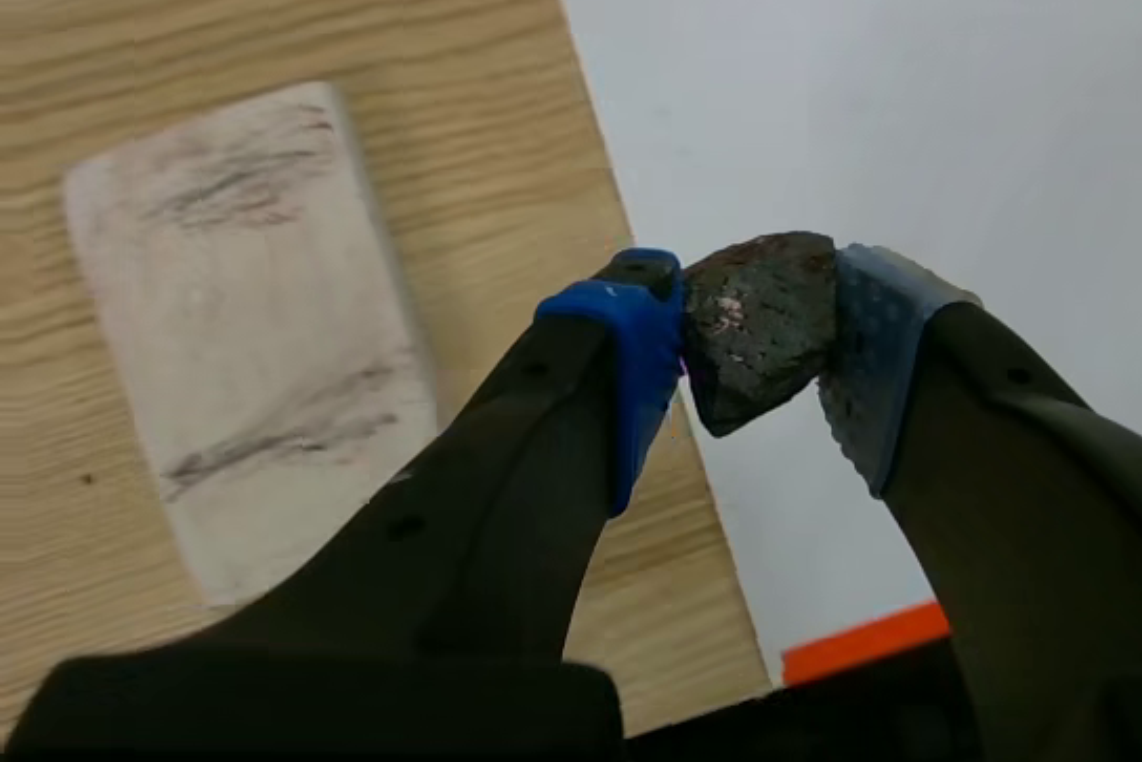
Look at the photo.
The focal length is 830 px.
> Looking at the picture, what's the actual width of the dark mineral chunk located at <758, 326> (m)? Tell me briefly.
I'd estimate 0.023 meters.
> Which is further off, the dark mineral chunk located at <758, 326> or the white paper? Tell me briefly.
The white paper is further away.
